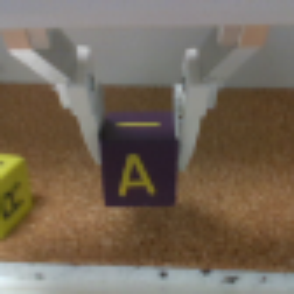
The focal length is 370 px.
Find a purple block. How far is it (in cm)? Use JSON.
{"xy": [141, 162], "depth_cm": 18.5}
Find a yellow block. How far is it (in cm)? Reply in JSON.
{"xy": [15, 194], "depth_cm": 20.8}
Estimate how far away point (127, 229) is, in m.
0.207
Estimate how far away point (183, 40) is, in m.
0.399
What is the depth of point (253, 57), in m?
0.403
